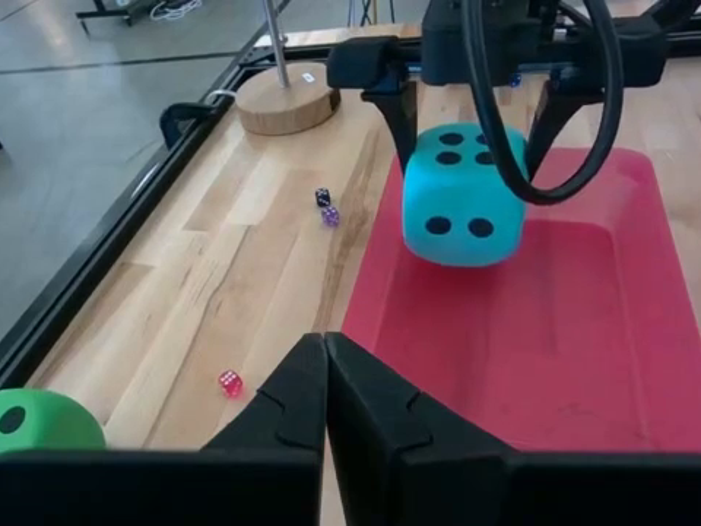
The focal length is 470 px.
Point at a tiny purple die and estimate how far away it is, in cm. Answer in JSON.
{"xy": [330, 214], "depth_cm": 45.7}
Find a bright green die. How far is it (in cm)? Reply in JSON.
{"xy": [16, 418], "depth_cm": 27.9}
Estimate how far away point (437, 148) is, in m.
0.332
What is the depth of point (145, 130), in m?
2.762
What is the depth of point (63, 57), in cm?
395.9
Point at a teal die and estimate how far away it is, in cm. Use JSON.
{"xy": [463, 211], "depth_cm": 31.3}
